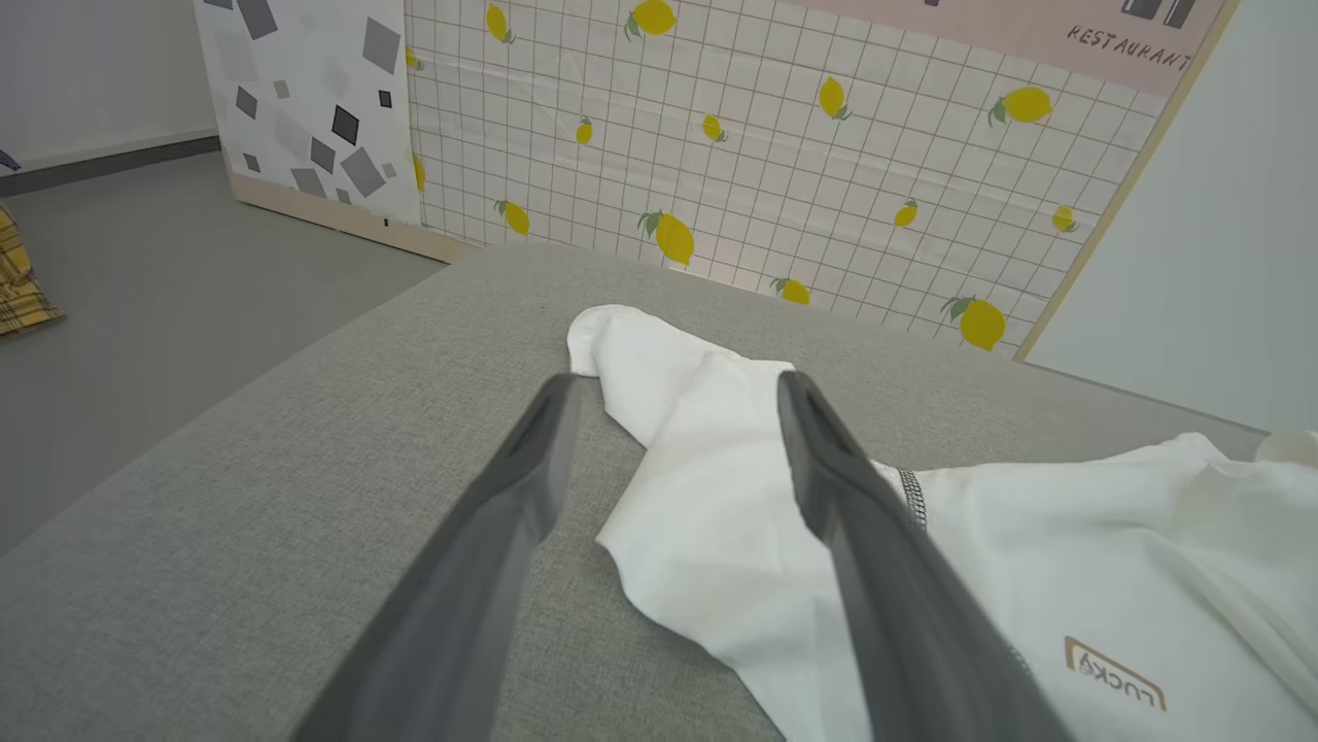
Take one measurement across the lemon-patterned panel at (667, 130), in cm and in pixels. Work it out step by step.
Real span ≈ 123.7 cm
Endpoints: (411, 77), (1096, 220)
Apparent span = √((1096 - 411)² + (220 - 77)²) = 700 px
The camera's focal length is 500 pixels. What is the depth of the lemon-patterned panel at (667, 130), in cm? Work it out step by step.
Depth = focal length × real span / apparent span = 500 × 123.7 / 700 = 88.4 cm
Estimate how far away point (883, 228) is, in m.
0.88
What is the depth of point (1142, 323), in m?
0.90
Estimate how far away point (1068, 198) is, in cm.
78.1
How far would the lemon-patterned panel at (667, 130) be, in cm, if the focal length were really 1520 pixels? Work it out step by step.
Depth = focal length × real span / apparent span = 1520 × 123.7 / 700 = 268.6 cm
